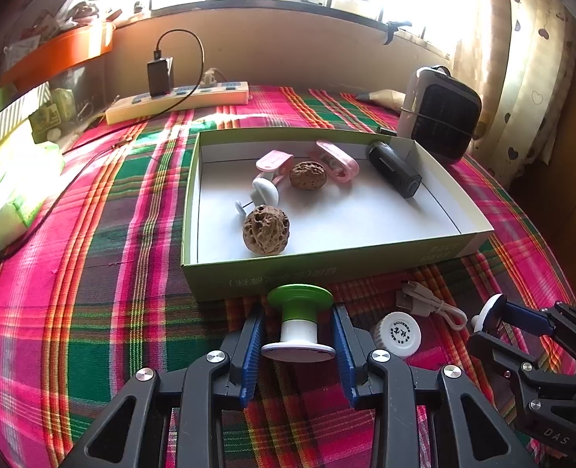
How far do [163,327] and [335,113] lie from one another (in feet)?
1.298

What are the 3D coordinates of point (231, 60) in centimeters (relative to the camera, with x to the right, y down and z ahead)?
(-13.3, -40.3, 44.3)

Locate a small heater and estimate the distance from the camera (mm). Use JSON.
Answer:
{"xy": [441, 116], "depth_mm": 250}

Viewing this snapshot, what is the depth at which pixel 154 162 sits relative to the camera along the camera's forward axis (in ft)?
0.717

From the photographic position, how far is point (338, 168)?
214 mm

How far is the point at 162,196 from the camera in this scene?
0.186 m

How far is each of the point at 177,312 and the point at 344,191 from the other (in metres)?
0.166

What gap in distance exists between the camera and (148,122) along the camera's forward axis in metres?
0.297

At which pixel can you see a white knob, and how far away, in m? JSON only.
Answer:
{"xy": [264, 190], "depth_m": 0.163}

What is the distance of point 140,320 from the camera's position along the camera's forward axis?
11.6cm

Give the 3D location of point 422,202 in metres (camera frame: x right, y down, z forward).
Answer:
(0.138, -0.034, 0.221)

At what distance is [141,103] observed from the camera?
11.84 inches

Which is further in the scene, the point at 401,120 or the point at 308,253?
the point at 401,120

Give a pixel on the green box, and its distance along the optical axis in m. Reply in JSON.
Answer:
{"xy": [319, 267], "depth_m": 0.125}

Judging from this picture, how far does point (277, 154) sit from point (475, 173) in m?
0.370

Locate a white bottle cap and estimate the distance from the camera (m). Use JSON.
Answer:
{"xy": [396, 333], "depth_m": 0.110}

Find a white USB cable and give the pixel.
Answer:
(430, 304)

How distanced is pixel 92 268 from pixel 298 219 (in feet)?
0.530

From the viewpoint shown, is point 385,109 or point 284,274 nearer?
point 284,274

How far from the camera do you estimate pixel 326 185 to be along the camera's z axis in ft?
0.701

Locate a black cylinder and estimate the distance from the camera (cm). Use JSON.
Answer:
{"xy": [394, 168], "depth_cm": 21.4}

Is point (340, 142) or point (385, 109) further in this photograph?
point (385, 109)

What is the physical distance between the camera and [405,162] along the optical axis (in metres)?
0.216
